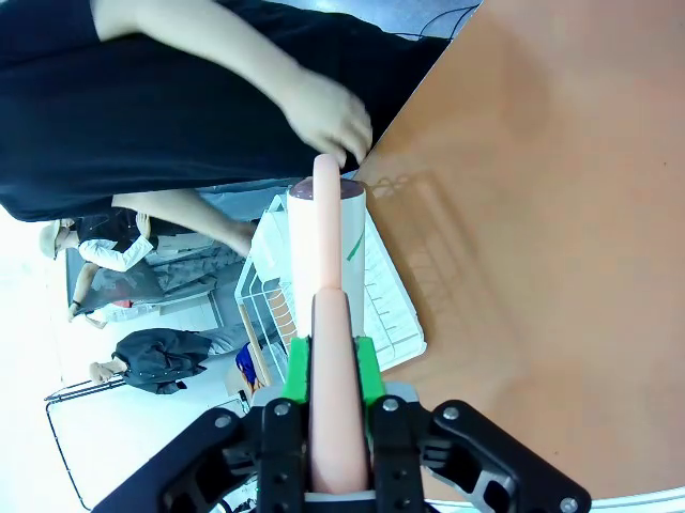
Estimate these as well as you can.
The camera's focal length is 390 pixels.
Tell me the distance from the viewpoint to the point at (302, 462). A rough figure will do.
Depth: 0.09 meters.

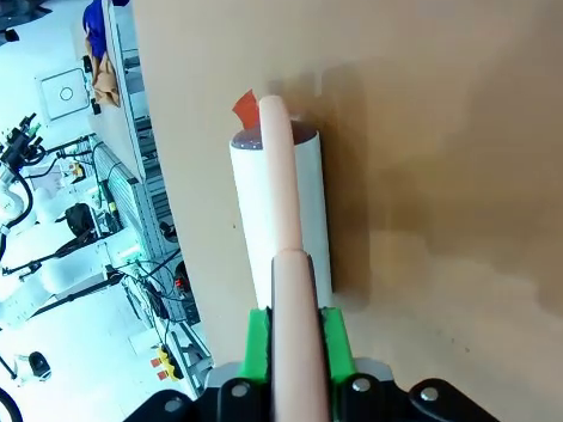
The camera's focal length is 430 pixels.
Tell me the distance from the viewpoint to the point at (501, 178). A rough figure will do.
Depth: 0.13 meters.

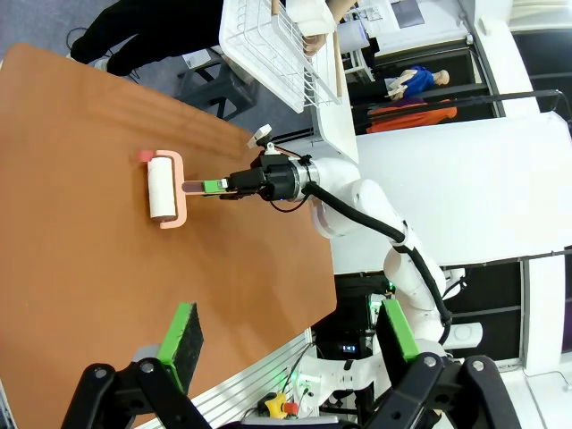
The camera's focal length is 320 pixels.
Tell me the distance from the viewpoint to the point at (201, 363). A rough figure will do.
Depth: 0.56 meters.

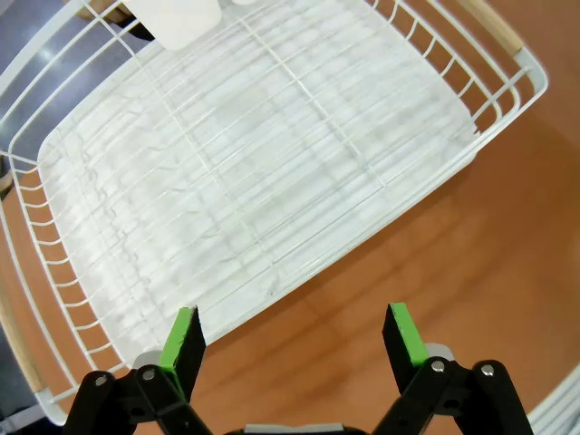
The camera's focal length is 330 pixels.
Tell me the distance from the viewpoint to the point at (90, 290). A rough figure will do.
Depth: 0.30 meters.

